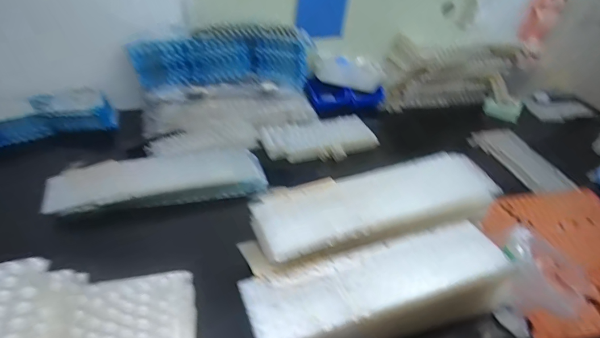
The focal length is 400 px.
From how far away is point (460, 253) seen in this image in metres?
0.67

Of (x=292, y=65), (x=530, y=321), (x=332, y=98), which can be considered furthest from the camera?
(x=332, y=98)

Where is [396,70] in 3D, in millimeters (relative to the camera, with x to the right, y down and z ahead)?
(302, -309, 1242)

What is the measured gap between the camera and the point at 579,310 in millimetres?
704

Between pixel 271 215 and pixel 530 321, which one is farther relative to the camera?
pixel 530 321

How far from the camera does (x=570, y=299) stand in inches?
27.96

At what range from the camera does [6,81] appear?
122.3cm

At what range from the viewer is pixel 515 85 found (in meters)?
1.33

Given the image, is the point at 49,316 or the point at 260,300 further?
the point at 260,300

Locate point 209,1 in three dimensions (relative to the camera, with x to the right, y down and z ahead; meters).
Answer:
(-0.261, -0.484, 1.150)

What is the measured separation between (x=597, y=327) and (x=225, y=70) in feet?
3.14

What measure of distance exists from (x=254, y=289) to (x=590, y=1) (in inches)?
61.18

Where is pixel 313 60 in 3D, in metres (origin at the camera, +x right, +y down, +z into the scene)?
(0.042, -0.326, 1.188)

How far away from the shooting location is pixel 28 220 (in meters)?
1.00

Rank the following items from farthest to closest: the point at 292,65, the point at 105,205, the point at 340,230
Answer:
the point at 292,65 > the point at 105,205 > the point at 340,230

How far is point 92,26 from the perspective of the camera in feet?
3.94

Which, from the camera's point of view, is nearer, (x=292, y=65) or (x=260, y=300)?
(x=260, y=300)

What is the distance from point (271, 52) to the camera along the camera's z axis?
105.4cm

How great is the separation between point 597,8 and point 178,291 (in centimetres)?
165.0

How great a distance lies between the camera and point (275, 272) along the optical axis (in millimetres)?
597

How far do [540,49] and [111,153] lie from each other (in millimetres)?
1409

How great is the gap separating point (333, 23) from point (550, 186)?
29.01 inches

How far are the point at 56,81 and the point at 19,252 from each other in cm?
58.8
